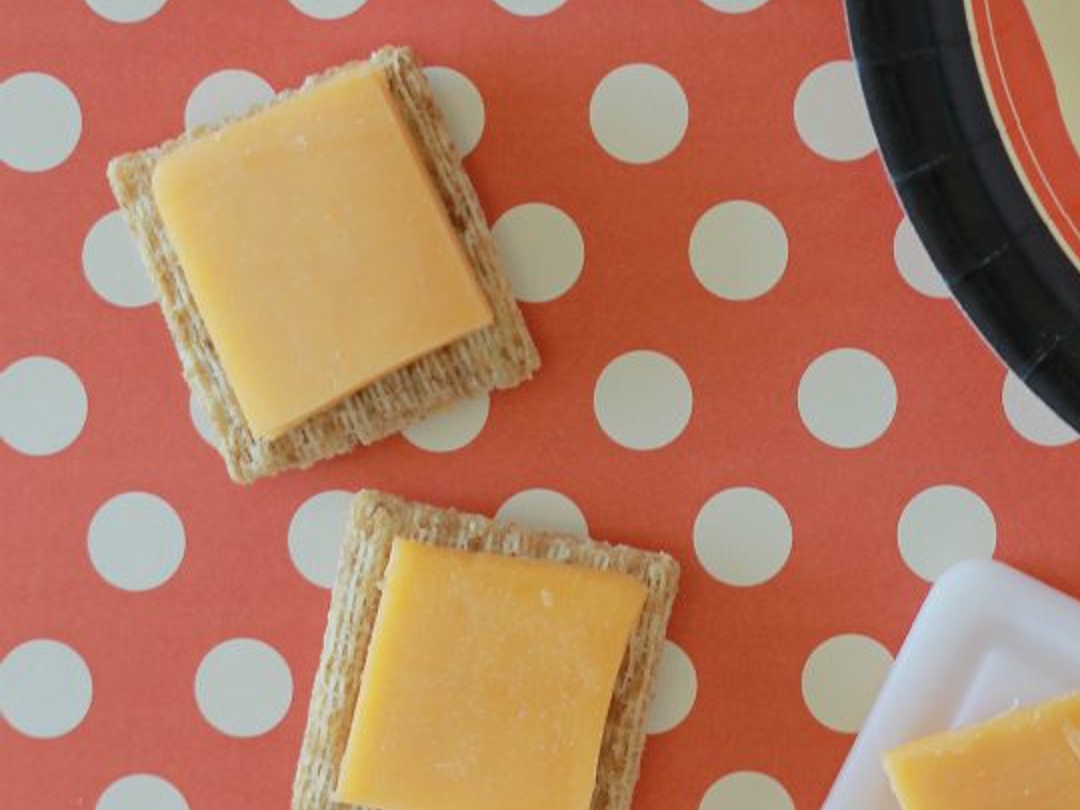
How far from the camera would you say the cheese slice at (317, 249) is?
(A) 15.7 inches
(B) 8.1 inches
(A)
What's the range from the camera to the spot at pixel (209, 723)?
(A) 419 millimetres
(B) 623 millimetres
(A)
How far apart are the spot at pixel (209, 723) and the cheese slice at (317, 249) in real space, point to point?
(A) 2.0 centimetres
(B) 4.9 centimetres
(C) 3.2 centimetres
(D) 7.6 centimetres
(D)
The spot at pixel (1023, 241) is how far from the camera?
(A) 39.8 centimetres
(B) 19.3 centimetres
(A)
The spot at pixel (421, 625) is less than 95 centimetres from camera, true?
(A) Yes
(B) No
(A)
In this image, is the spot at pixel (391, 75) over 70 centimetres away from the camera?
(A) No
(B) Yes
(A)
